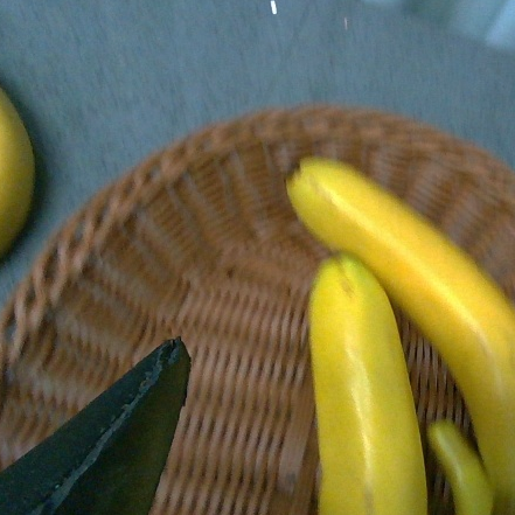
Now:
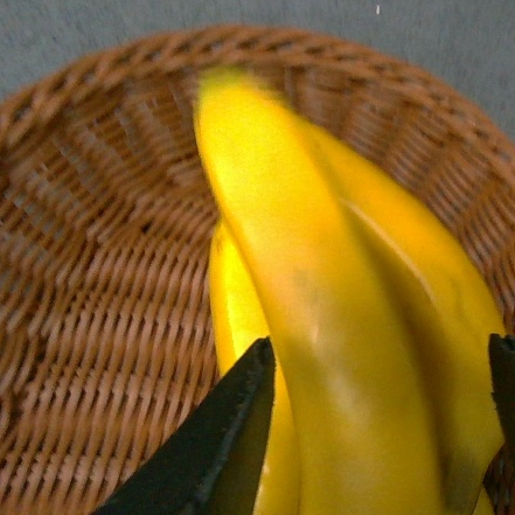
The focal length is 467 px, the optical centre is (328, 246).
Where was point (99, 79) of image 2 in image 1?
[213, 149]
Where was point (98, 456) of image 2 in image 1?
[188, 475]
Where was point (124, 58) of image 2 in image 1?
[233, 132]
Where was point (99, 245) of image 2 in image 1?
[191, 285]
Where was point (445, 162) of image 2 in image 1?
[496, 229]
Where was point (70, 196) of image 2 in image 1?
[175, 243]
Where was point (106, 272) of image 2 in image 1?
[197, 310]
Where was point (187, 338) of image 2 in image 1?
[267, 374]
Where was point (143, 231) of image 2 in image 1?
[228, 275]
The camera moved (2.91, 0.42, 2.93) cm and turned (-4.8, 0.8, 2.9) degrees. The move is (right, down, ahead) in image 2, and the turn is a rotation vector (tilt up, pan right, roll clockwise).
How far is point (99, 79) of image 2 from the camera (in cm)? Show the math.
In image 1: (213, 149)
Lens distortion: small
Corrected for the turn = (213, 149) rotated by (4.8, -0.8, -2.9) degrees = (198, 113)
Parallax in x = 198 - 99 = 99 px
Pixels from centre = 198 - 328 = -130 px
Depth = (focal length * move right - pixels from centre * move ahead) / parallax = (467 * 2.91 - (-130) * 2.93) / 99 = (1358.97 - (-380.9)) / 99 = 1739.87 / 99 = 17.6 cm
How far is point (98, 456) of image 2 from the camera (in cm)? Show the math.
In image 1: (188, 475)
Lens distortion: small
Corrected for the turn = (188, 475) rotated by (4.8, -0.8, -2.9) degrees = (197, 436)
Parallax in x = 197 - 98 = 99 px
Pixels from centre = 197 - 328 = -131 px
Depth = (focal length * move right - pixels from centre * move ahead) / parallax = (467 * 2.91 - (-131) * 2.93) / 99 = (1358.97 - (-383.83)) / 99 = 1742.8 / 99 = 17.6 cm
